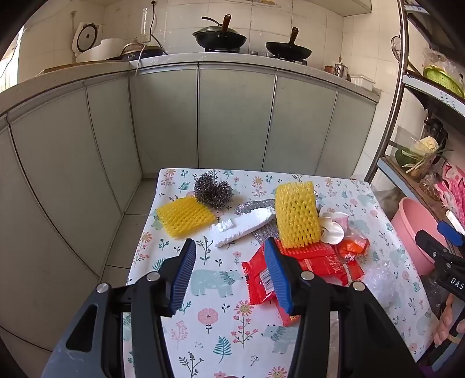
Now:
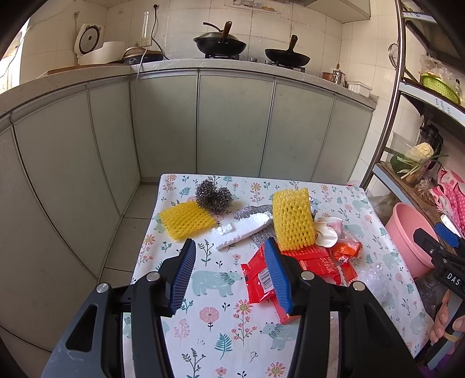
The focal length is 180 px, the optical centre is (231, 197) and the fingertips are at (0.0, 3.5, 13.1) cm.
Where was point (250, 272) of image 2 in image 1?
[251, 270]
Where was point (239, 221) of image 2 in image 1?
[240, 216]
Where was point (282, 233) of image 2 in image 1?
[286, 229]
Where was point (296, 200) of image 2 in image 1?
[300, 194]
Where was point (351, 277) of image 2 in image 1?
[357, 276]
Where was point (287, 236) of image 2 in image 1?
[291, 233]
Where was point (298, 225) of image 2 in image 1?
[302, 220]
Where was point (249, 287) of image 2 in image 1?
[250, 287]
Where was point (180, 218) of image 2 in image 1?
[178, 214]
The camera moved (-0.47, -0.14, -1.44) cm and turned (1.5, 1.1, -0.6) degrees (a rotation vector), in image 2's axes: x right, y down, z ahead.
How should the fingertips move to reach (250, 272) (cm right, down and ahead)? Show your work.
In image 1: (251, 270)
Lens distortion: small
Without the rotation = (251, 270) rotated by (-1.5, -1.1, 0.6) degrees = (247, 276)
Shift in y = 276 - 272 = 4 px, too small to triangulate
Depth by eye ~ 21.9 cm
Right of the camera ~ 2.5 cm
Down from the camera ~ 9.7 cm
From the fingertips = (right, down, depth) - fingertips = (2.5, 9.7, 21.9) - (0.0, 3.5, 13.1) = (2.5, 6.2, 8.8) cm
Between the fingers? no
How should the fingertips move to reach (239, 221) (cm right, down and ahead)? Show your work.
In image 1: (240, 216)
Lens distortion: small
Without the rotation = (240, 216) rotated by (-1.5, -1.1, 0.6) degrees = (236, 221)
Shift in x = 236 - 239 = -3 px, too small to triangulate
Depth by eye ~ 27.7 cm
Right of the camera = (x - centre x) * depth / focal length = (239 - 231) * 27.7 / 180 = 1.2 cm
Down from the camera = (y - centre y) * depth / focal length = (221 - 197) * 27.7 / 180 = 3.7 cm
From the fingertips = (right, down, depth) - fingertips = (1.2, 3.7, 27.7) - (0.0, 3.5, 13.1) = (1.2, 0.2, 14.6) cm
Between the fingers? no
